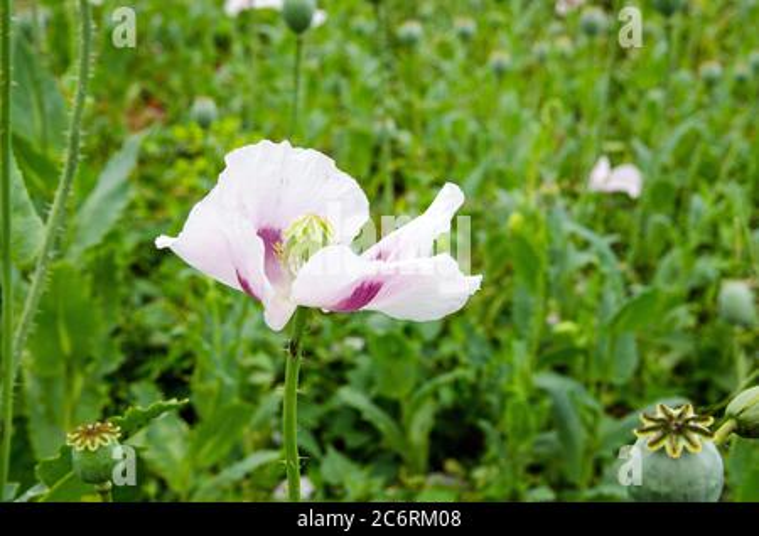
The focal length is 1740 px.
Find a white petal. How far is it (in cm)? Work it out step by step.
Location: (383, 285)
Opposite edges: (296, 280), (476, 290)
Size in pixels = sqrt((476 - 296)^2 + (290 - 280)^2) = 180 px
Actual size ≈ 6.1 cm
Distance = focal length * actual size / size in pixels = 1740 * 6.1 / 180 = 59.0 cm
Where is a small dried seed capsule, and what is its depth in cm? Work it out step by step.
Location: (677, 457)
Opposite edges: (663, 405), (687, 501)
Size in pixels = sqrt((687 - 663)^2 + (501 - 405)^2) = 99 px
Actual size ≈ 3.4 cm
Distance = focal length * actual size / size in pixels = 1740 * 3.4 / 99 = 59.8 cm
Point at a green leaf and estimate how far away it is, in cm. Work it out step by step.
Location: (107, 199)
Opposite edges: (76, 257), (139, 135)
Size in pixels = sqrt((139 - 76)^2 + (257 - 135)^2) = 137 px
Actual size ≈ 8.5 cm
Distance = focal length * actual size / size in pixels = 1740 * 8.5 / 137 = 108.0 cm
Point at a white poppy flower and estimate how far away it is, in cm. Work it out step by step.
Location: (311, 240)
Opposite edges: (193, 209), (476, 284)
Size in pixels = sqrt((476 - 193)^2 + (284 - 209)^2) = 293 px
Actual size ≈ 10.3 cm
Distance = focal length * actual size / size in pixels = 1740 * 10.3 / 293 = 61.2 cm
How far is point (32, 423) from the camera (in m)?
1.00
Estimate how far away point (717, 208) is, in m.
1.33
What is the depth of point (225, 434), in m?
0.96
